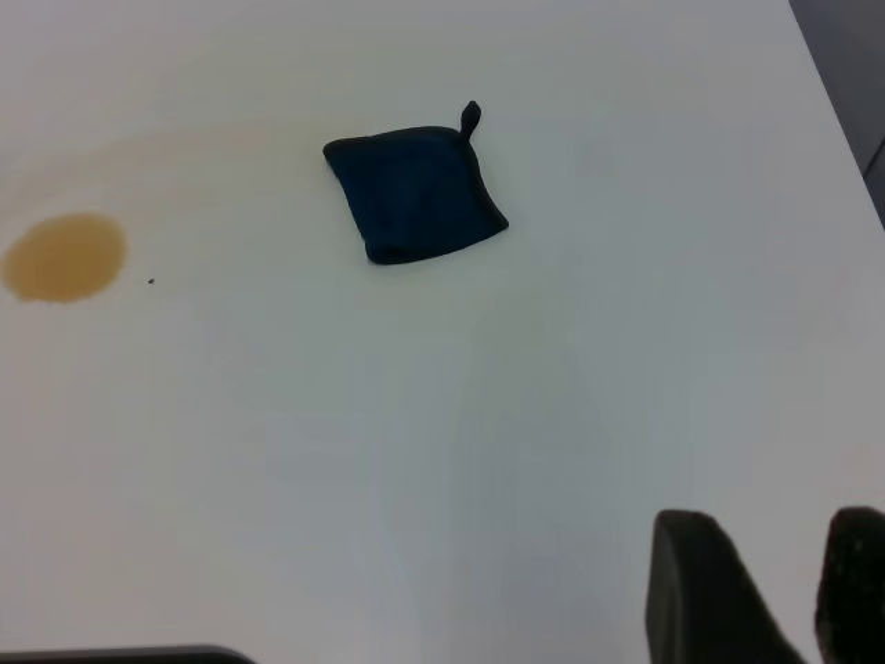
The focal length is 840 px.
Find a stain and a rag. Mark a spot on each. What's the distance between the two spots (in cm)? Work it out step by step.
Stain: at (64, 257), depth: about 59.2 cm
Rag: at (416, 194), depth: about 61.4 cm
Gap across the image: about 25.0 cm
Depth gap = 61.4 - 59.2 = 2.2 cm
Total distance = sqrt(gap across the image^2 + depth gap^2) = sqrt(25.0^2 + 2.2^2) = 25.1 cm
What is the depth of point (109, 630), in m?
0.459
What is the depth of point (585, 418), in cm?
52.3
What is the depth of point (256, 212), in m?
0.613
